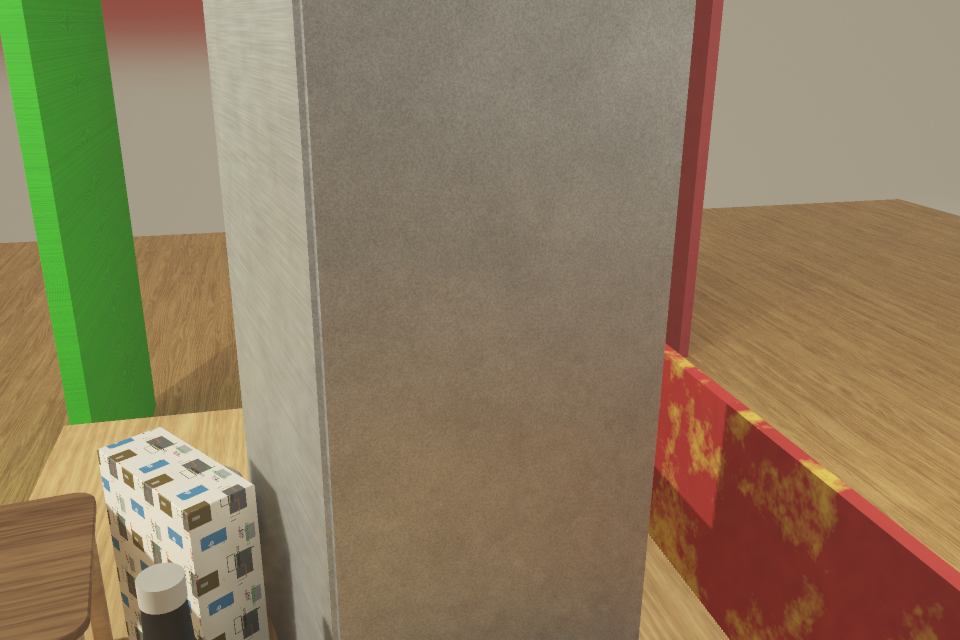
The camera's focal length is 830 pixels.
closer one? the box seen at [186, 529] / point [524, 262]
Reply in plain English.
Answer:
Point [524, 262] is nearer the lens.
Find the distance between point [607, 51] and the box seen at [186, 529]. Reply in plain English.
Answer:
I'd say 47.0 centimeters.
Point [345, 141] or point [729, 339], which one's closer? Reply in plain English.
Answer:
Point [345, 141] is closer to the camera.
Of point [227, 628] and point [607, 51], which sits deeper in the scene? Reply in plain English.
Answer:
Point [227, 628] is further away.
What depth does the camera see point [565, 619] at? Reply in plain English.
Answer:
Somewhere near 63.0 centimeters.
